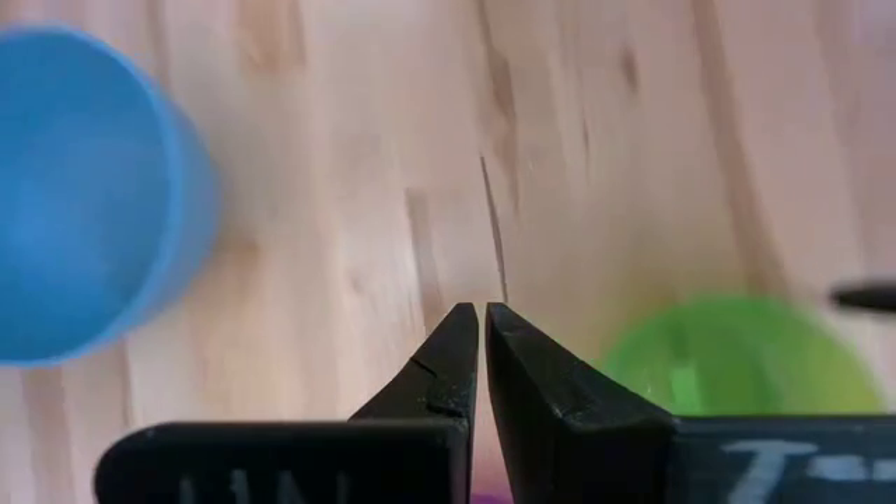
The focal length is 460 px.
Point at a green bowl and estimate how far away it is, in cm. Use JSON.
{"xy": [732, 356], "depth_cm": 22.6}
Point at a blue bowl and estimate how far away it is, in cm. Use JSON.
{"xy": [109, 188], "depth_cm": 25.9}
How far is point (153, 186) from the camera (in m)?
0.26
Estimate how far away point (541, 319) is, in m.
0.24
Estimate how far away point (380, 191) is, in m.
0.25
